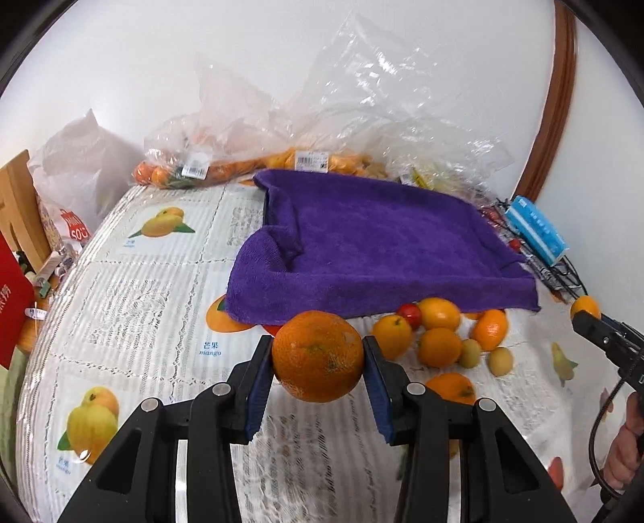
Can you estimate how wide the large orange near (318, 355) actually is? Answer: 3.8 cm
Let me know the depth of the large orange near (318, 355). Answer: 9.4 cm
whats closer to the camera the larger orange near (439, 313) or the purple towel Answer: the larger orange
